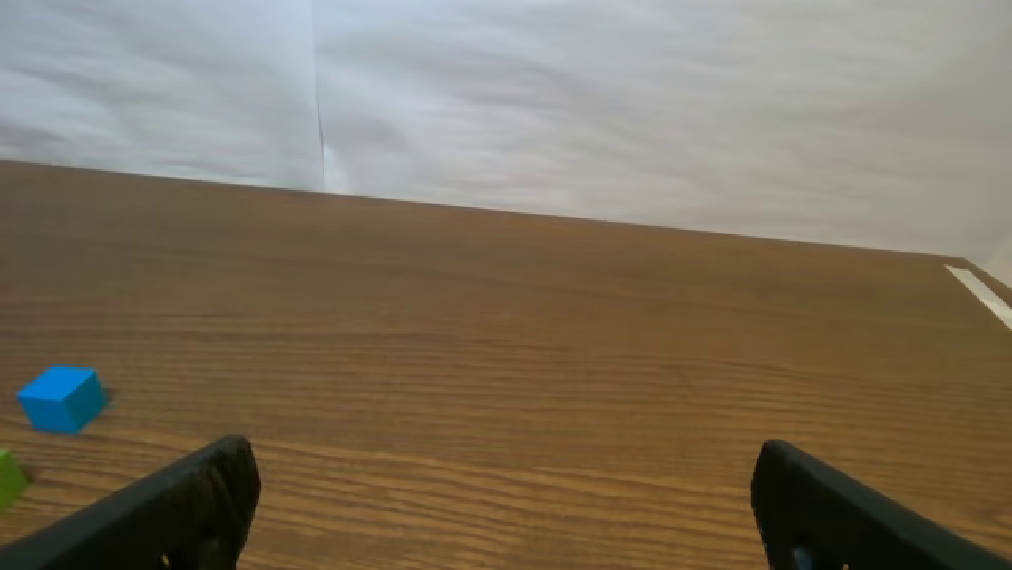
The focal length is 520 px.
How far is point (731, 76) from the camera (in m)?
0.549
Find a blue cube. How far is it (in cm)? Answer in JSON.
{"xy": [60, 398], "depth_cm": 29.0}
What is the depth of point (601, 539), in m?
0.274
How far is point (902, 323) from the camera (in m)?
0.496
